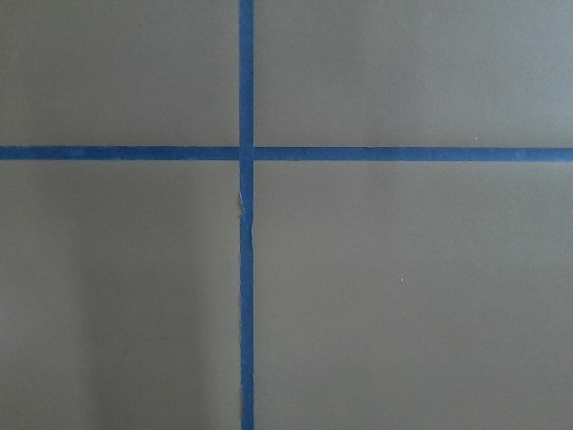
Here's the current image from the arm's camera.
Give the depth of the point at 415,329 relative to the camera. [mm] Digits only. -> 318
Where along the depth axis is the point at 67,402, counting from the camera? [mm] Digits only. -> 317
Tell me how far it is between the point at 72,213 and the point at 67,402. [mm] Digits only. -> 147
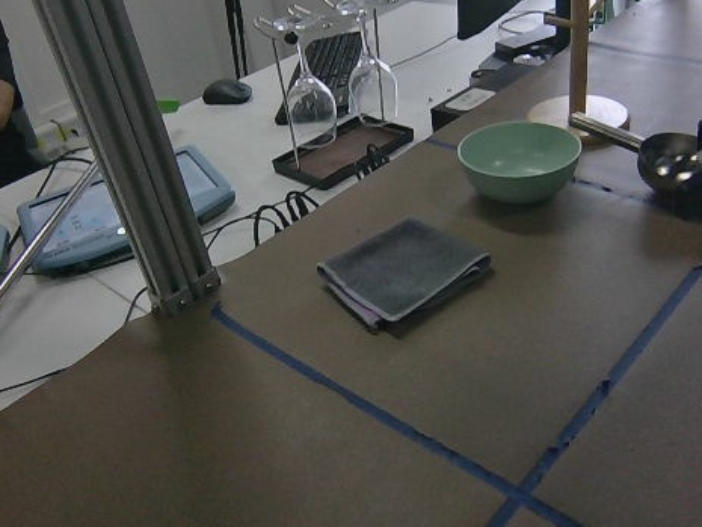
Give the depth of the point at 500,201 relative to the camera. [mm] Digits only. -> 787
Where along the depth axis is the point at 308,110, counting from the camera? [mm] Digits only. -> 1092
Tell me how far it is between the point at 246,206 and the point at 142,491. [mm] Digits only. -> 586
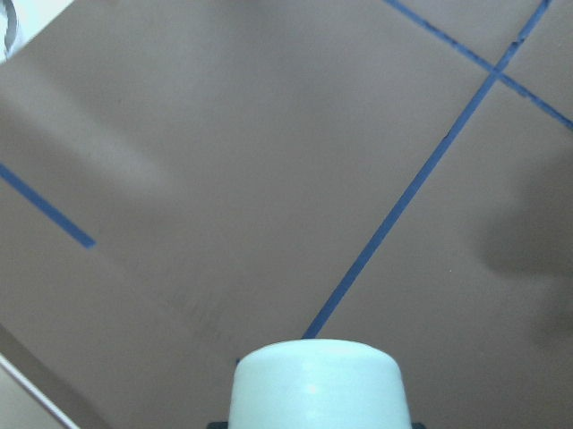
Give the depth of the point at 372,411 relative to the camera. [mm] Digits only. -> 115
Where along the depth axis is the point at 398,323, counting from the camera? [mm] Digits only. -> 381
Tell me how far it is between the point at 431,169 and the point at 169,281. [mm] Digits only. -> 278
